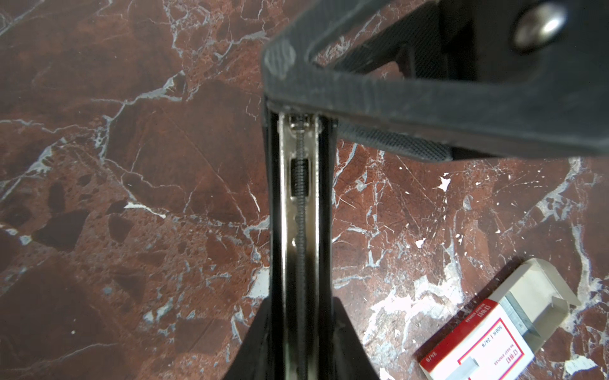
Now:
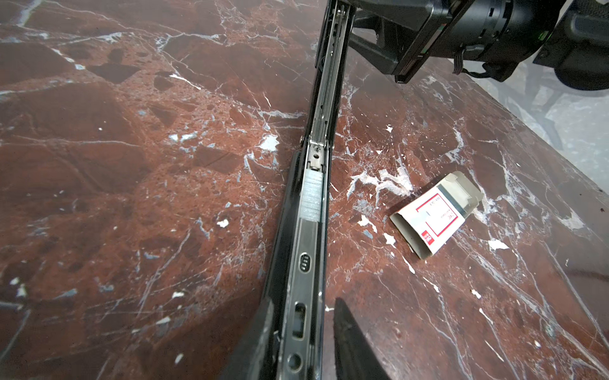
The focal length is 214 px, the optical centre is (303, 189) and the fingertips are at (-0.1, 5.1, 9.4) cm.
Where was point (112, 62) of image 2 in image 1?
[56, 213]
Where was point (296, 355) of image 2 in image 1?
out of view
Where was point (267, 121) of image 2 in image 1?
[256, 244]
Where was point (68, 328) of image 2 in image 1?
out of view
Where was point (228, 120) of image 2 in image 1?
[206, 262]
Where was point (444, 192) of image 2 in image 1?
[512, 304]
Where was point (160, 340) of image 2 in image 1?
out of view
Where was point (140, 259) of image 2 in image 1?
out of view
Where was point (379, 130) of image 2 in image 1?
[427, 194]
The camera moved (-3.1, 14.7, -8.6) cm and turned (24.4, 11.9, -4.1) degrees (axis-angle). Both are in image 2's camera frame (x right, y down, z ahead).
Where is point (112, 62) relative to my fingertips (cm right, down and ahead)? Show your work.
Match in image 1: (56, 213)
Lens distortion: small
With the camera's turn undone = (56, 213) rotated by (-24.4, -11.9, 4.1) degrees = (-154, 316)
Disparity in x = -154 − 112 = -266 px
Pixels from centre = -154 − 303 = -457 px
Depth = (focal length × move right − pixels from centre × move ahead) / disparity = (214 × (-3.1) − (-457) × (-8.6)) / (-266) = (-663.4 − 3930.2) / (-266) = -4593.6 / (-266) = 17.3 cm
Right of the camera ≈ -15.5 cm
Down from the camera ≈ -9.6 cm
From the fingertips = (right, down, depth) − fingertips = (-15.5, -9.6, 17.3) − (-0.1, 5.1, 9.4) = (-15.4, -14.7, 7.9) cm
Is that point where the fingertips would close? no
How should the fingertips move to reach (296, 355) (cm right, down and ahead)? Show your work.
Match in image 1: out of view, so can't triangulate
Depth ≈ 7.9 cm
Right of the camera ≈ -0.2 cm
Down from the camera ≈ 5.8 cm
From the fingertips = (right, down, depth) − fingertips = (-0.2, 5.8, 7.9) − (-0.1, 5.1, 9.4) = (-0.1, 0.7, -1.5) cm
Is that point where the fingertips would close? yes
